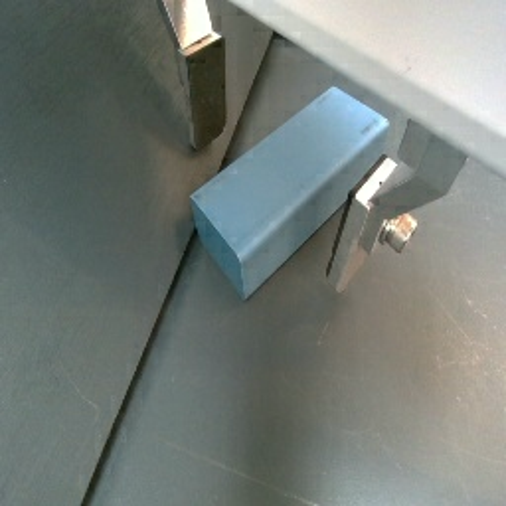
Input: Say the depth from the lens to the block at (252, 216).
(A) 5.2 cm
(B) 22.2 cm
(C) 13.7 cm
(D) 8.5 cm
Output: (C) 13.7 cm
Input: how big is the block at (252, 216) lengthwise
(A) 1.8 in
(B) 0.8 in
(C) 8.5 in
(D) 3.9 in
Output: (D) 3.9 in
